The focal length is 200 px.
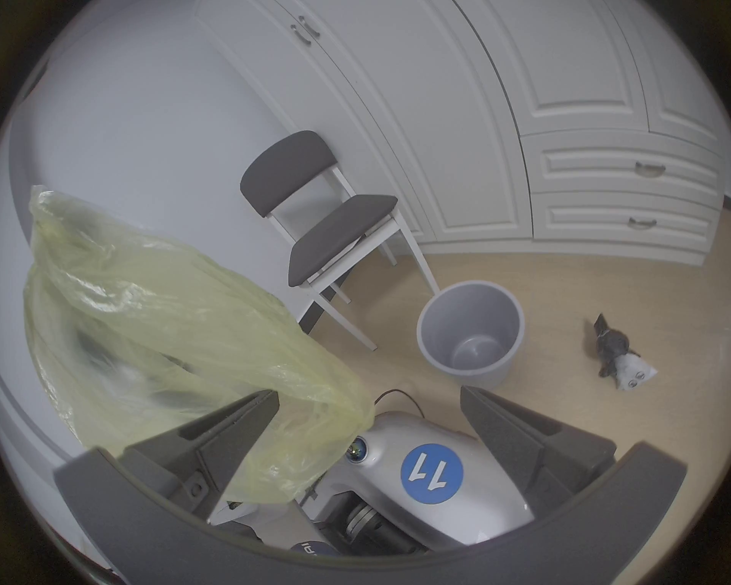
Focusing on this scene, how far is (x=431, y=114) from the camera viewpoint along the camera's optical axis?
0.44 metres

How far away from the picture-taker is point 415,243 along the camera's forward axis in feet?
2.01

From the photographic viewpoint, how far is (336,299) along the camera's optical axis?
1167mm

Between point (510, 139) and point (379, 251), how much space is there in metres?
0.94

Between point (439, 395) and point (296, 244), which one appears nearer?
point (439, 395)

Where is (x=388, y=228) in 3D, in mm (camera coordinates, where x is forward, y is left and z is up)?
(555, -67, 184)

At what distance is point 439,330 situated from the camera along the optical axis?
1.667ft

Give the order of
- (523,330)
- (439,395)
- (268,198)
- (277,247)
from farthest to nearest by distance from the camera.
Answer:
(277,247)
(268,198)
(439,395)
(523,330)

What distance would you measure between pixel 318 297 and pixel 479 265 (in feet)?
2.12

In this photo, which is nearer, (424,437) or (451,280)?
(424,437)

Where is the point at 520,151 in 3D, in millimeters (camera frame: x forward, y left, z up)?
(387, -432, 393)

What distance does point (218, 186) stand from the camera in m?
0.71

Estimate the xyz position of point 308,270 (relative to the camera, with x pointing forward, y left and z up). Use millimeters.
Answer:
(510, 150, 59)

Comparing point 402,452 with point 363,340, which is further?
point 363,340

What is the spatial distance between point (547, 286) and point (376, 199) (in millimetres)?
641

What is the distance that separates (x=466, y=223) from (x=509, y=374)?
1.820ft

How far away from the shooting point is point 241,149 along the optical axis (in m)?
0.74

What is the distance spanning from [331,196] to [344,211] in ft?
1.75

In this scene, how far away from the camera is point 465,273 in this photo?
0.77 meters

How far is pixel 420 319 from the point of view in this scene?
460 mm

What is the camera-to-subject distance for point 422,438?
0.28 meters

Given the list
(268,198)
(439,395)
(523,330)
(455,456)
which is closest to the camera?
(455,456)

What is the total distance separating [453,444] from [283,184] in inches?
36.29
